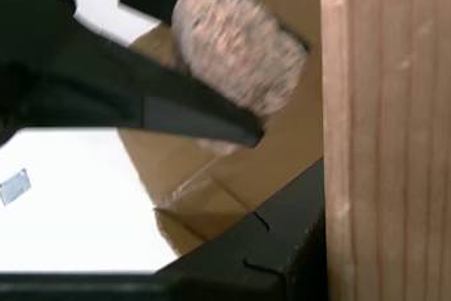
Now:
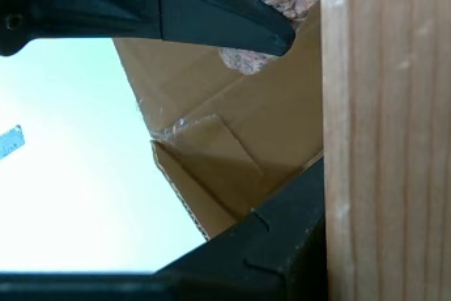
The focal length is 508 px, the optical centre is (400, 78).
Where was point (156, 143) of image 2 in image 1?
[158, 210]
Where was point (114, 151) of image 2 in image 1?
[116, 192]
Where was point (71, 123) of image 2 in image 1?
[73, 166]
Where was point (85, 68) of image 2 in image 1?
hidden
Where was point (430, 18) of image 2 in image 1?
moved
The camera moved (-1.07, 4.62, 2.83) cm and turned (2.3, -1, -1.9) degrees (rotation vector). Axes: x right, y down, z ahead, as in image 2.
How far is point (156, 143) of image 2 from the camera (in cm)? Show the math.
Same point in image 1: (158, 210)
Lens distortion: small
Corrected for the turn = (158, 210) rotated by (-2.3, 1, 1.9) degrees = (162, 223)
Parallax in y = 223 − 143 = 80 px
Pixels from centre = 223 − 78 = 145 px
Depth = (focal length × move down − pixels from centre × move ahead) ÷ parallax = (508 × 4.62 − 145 × 2.83) ÷ 80 = (2346.96 − 410.35) ÷ 80 = 1936.61 ÷ 80 = 24.2 cm
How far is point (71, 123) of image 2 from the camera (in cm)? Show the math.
Same point in image 1: (73, 166)
Lens distortion: too large to triangulate
Estimated depth ≈ 39.5 cm
